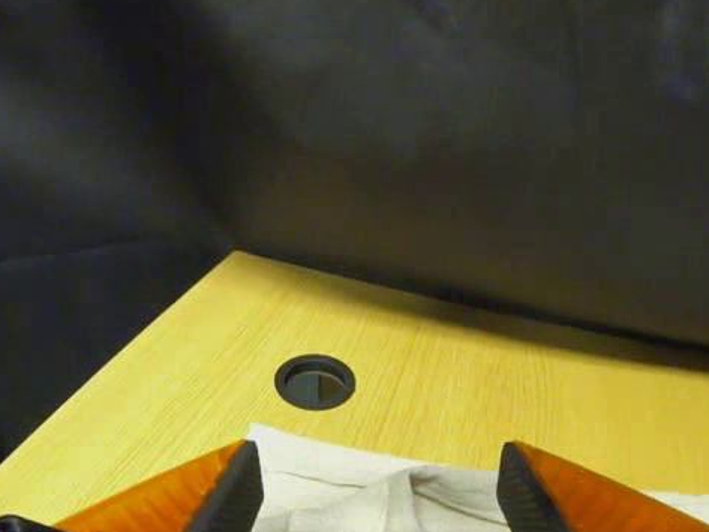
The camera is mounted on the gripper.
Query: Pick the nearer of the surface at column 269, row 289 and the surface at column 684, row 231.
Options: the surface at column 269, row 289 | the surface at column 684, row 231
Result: the surface at column 684, row 231
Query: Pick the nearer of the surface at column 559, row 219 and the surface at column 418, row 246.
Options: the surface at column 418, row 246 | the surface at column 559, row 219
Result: the surface at column 559, row 219
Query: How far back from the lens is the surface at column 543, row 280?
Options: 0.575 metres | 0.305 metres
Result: 0.305 metres
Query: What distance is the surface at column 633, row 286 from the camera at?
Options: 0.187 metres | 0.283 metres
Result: 0.283 metres
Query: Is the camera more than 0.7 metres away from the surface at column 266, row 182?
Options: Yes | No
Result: No
